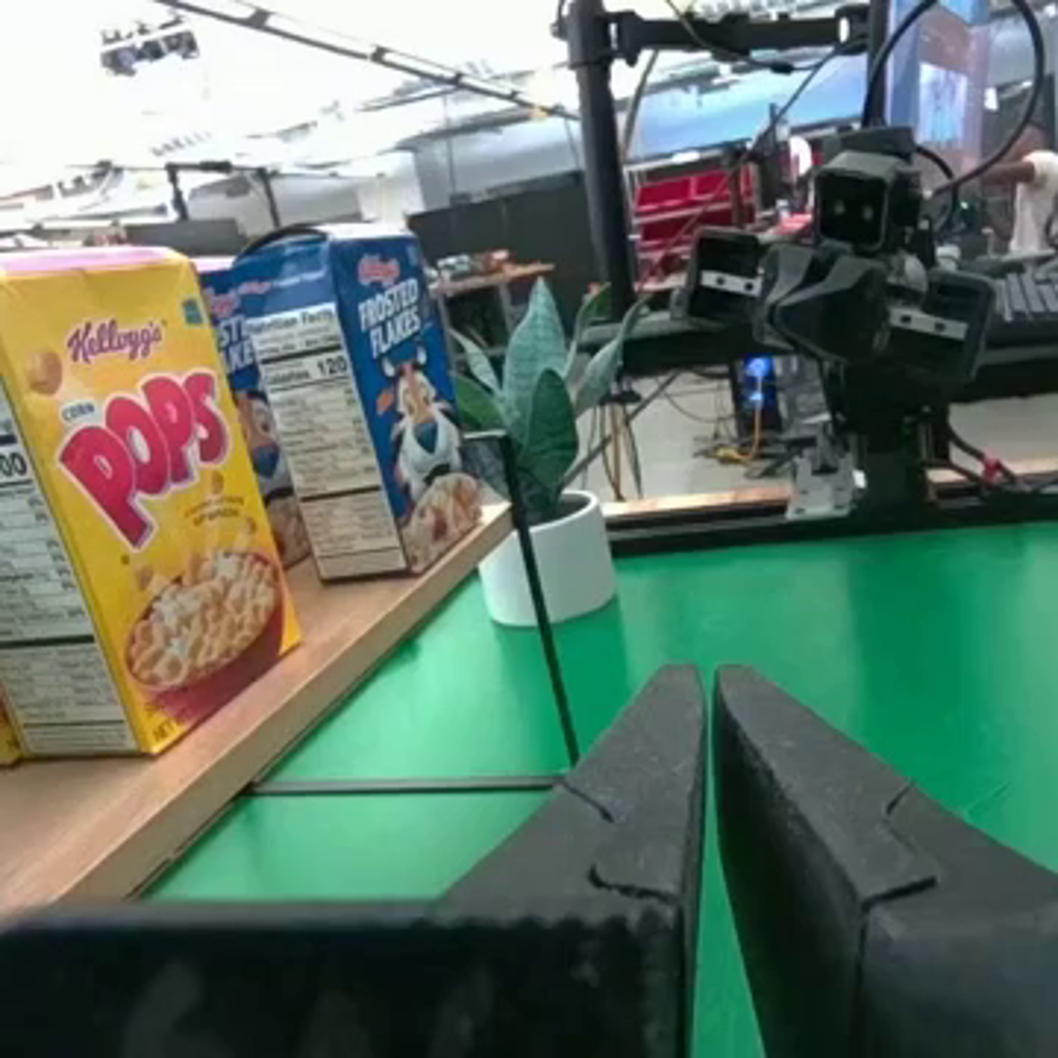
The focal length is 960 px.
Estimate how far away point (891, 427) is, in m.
0.732
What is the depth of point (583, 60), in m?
1.183
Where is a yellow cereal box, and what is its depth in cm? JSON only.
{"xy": [45, 354], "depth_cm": 21.9}
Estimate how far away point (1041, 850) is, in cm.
36.7
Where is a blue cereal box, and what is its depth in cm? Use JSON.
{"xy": [339, 312], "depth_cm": 31.9}
